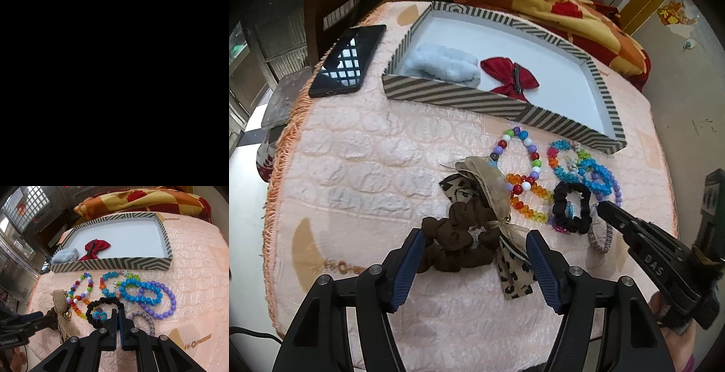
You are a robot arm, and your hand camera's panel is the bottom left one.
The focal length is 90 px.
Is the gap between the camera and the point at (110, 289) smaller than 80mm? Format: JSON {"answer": false}
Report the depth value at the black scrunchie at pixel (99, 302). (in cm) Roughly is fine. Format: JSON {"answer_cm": 15}
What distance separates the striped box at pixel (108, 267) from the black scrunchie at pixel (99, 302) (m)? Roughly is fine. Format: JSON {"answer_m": 0.07}
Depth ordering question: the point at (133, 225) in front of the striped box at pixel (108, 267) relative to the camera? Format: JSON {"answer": false}
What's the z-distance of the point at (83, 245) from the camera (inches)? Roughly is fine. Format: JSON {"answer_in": 11}
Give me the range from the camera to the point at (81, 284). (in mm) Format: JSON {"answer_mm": 200}
